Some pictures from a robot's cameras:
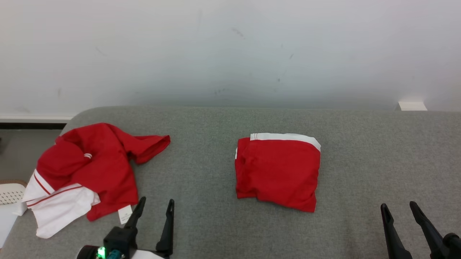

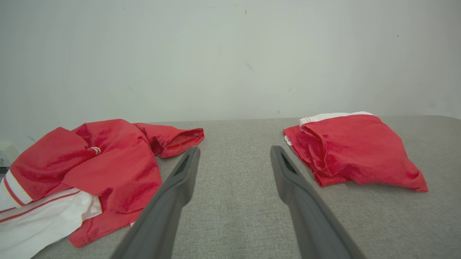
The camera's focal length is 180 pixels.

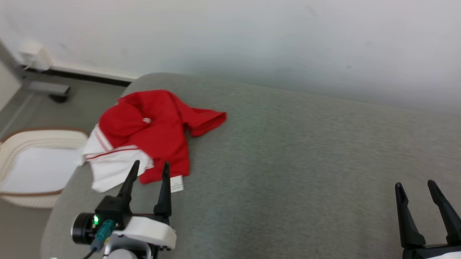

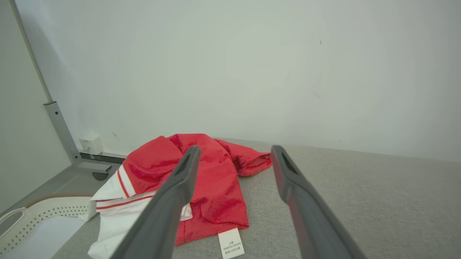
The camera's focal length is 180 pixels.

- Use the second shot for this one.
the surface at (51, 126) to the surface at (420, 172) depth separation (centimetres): 43.0
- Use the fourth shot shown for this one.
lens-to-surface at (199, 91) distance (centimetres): 68.3
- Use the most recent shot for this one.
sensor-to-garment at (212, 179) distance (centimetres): 26.3
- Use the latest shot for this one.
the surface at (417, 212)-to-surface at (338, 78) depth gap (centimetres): 33.8
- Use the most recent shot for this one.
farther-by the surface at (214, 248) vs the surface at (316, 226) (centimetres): 14.8
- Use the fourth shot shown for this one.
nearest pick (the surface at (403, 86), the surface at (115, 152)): surface at (403, 86)
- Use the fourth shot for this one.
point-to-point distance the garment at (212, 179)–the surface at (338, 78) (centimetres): 55.8
